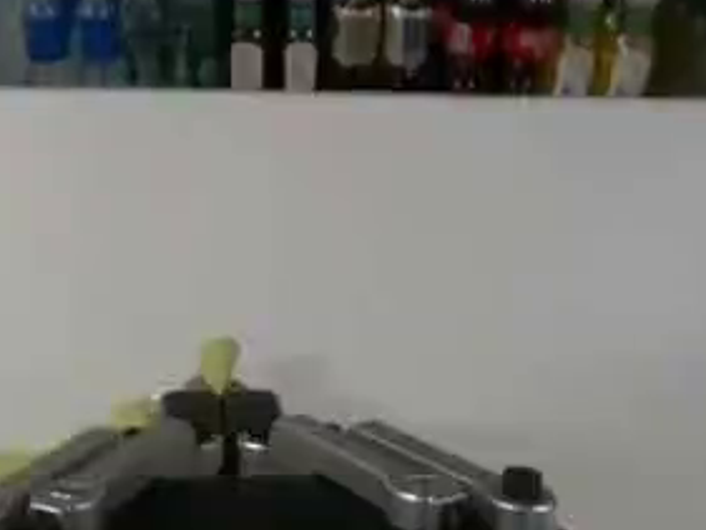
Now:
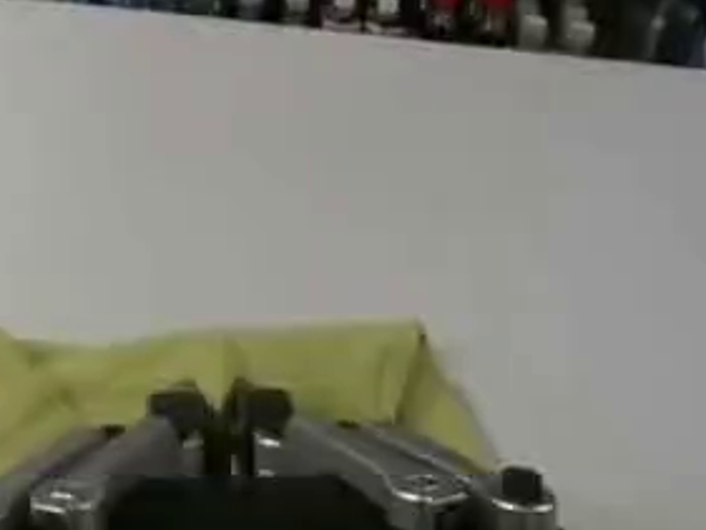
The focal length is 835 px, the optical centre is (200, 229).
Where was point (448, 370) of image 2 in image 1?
out of view
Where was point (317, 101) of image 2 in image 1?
[416, 248]
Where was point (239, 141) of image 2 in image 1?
[304, 367]
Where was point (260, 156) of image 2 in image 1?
[346, 403]
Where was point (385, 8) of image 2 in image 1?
out of view
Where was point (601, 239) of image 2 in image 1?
out of view
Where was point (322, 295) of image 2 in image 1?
out of view
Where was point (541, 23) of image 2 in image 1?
out of view
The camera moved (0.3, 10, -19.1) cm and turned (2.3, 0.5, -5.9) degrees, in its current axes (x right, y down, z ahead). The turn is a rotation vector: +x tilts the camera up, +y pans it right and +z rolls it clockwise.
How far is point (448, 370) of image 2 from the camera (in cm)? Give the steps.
Same point in image 1: out of view, so can't triangulate
Estimated depth ≈ 30.1 cm
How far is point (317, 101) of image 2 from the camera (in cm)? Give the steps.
Same point in image 1: (416, 248)
Lens distortion: small
With the camera's turn undone = (416, 248) rotated by (-2.3, -0.5, 5.9) degrees = (404, 303)
Shift in y = 303 - 101 = 202 px
Pixels from centre = 303 - 229 = 74 px
Depth = (focal length × move down - pixels from centre × move ahead) / shift = (835 × 10 - 74 × (-19.1)) / 202 = (8350 - (-1413.4)) / 202 = 9763.4 / 202 = 48.3 cm
